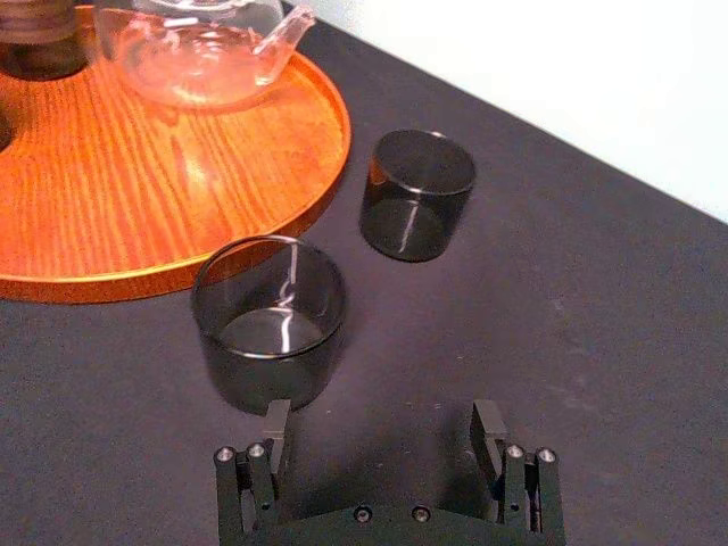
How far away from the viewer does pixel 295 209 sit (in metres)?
0.300

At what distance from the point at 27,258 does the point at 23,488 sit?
0.407ft

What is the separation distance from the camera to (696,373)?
270 millimetres

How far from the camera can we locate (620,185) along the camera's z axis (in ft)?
1.279

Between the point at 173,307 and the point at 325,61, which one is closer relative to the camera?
the point at 173,307

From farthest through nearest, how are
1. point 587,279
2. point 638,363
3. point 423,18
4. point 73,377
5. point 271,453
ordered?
point 423,18 → point 587,279 → point 638,363 → point 73,377 → point 271,453

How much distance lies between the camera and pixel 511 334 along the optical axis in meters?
0.267

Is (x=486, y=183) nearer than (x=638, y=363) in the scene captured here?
No

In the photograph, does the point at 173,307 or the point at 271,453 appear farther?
the point at 173,307

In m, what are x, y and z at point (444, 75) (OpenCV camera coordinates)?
(0.082, -0.216, 0.471)

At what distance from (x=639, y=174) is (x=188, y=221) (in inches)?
15.45

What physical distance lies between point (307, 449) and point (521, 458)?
99 millimetres

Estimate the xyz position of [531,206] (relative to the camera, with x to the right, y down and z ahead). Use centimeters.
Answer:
(13.0, -5.8, 35.0)

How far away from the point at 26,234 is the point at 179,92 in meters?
0.149

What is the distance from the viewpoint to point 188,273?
24.2 centimetres

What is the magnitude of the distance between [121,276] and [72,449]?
8.3 centimetres

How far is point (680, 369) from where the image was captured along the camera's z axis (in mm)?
271

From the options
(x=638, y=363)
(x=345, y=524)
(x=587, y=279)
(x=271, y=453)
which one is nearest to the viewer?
(x=345, y=524)

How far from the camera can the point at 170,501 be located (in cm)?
18.4

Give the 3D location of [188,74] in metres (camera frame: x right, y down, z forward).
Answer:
(-0.130, -0.150, 0.324)

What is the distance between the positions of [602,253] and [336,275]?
0.225m

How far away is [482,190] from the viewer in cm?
35.3

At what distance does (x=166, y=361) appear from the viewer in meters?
0.222
